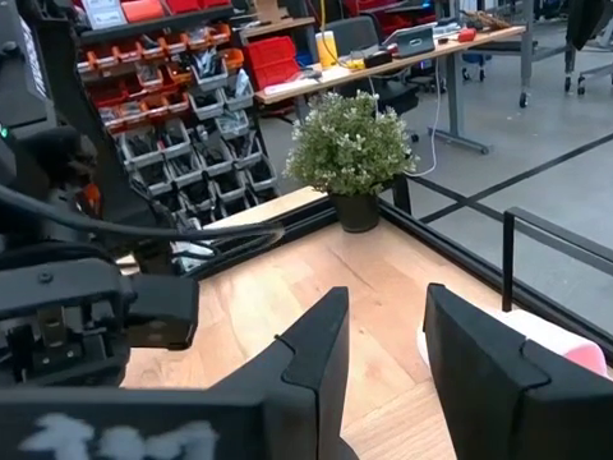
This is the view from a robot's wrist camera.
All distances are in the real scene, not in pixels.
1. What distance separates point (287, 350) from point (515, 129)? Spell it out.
One hundred thirty-two inches
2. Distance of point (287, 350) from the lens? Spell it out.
Three inches
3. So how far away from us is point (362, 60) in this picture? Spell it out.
Ninety inches
